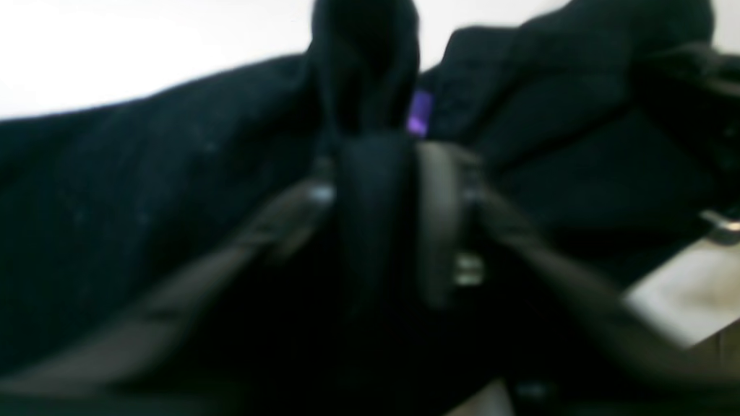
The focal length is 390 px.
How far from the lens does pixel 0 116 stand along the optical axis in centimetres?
16.9

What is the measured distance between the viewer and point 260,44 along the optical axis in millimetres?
183

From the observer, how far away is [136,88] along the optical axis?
17.6 cm

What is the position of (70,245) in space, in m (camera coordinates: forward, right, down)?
(0.153, -0.112, 0.014)

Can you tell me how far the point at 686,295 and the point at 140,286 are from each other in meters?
0.262

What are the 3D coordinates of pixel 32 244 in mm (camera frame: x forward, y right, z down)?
(151, -125, 13)

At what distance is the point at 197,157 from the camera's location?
153 mm

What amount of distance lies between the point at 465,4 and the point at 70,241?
204 mm

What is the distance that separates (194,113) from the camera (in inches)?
6.08

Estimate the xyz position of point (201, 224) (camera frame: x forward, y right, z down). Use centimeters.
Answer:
(15.5, -6.4, 0.6)

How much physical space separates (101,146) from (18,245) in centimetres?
4.6

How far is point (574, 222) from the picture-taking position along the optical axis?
0.534 feet

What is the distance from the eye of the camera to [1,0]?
17.2 cm

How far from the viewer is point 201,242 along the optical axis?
0.507 feet

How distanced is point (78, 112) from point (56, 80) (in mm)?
33

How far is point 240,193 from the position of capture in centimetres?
15.7

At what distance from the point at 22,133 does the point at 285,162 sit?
0.318ft
